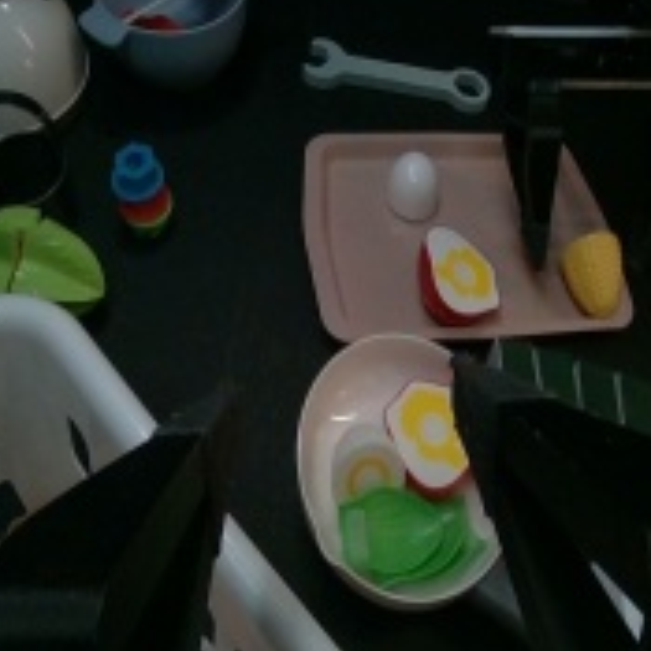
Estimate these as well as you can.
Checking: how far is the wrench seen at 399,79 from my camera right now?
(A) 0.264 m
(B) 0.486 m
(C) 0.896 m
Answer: B
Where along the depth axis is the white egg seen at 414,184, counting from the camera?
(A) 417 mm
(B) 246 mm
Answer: A
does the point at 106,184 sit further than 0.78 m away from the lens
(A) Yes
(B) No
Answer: B
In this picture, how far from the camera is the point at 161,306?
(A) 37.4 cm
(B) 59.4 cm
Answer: A
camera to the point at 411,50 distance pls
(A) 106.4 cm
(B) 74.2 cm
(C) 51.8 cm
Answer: C
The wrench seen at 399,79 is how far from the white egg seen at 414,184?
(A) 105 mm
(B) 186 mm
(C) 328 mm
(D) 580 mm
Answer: A
